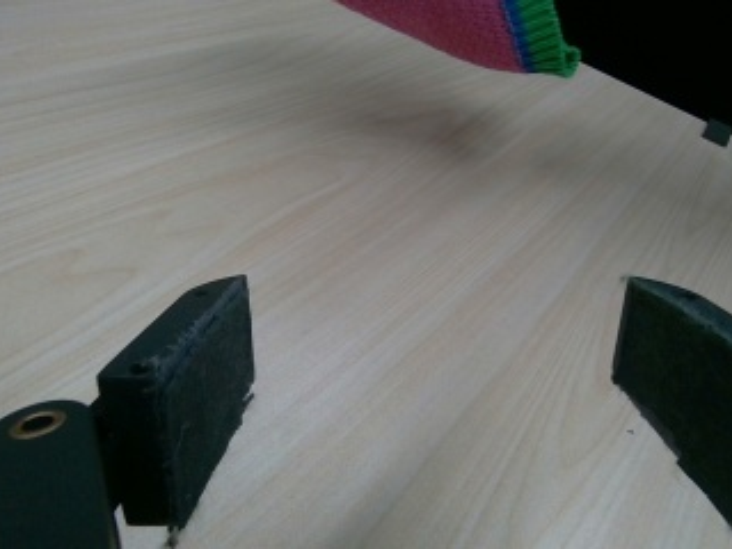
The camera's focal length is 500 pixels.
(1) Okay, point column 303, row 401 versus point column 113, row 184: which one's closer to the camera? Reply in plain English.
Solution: Point column 303, row 401 is in front.
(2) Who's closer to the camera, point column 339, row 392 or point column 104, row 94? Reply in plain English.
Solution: It looks like point column 339, row 392 is nearer.
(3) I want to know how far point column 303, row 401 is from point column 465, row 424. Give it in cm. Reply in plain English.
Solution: That's roughly 5.8 centimetres.
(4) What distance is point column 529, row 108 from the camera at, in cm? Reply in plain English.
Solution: 37.0 centimetres, roughly.
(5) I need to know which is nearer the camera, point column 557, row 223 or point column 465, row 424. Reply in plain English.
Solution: The nearer one is point column 465, row 424.
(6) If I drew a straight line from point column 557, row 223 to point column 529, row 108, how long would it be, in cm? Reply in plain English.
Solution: I'd say 13.8 centimetres.
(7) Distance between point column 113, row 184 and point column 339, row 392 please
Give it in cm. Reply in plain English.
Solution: That's roughly 14.5 centimetres.
